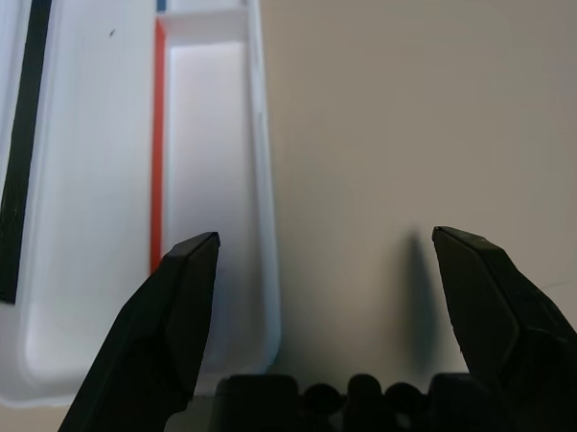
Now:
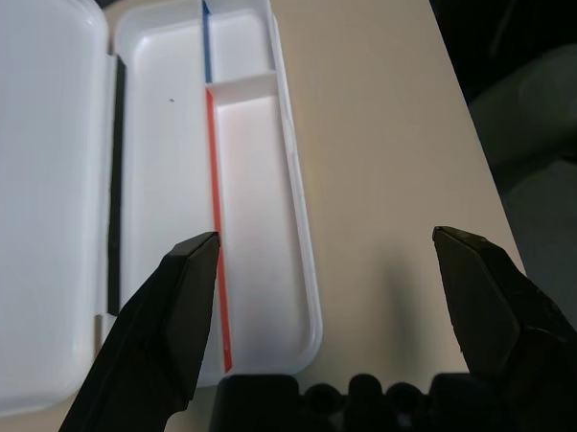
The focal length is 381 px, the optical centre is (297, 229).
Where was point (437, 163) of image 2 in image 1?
out of view
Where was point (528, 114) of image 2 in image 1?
out of view
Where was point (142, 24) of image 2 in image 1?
out of view
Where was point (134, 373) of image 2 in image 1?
on the gripper
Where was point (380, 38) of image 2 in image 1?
out of view
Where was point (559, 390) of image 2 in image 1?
on the gripper
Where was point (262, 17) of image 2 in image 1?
out of view
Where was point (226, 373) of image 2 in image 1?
hidden
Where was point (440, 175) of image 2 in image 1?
out of view
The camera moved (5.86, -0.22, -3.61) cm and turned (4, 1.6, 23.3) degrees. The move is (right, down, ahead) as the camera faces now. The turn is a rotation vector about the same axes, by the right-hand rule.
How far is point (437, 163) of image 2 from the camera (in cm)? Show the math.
In image 1: out of view, so can't triangulate
Depth ≈ 17.2 cm
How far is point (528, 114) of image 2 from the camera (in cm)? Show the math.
In image 1: out of view, so can't triangulate
Depth ≈ 31.8 cm
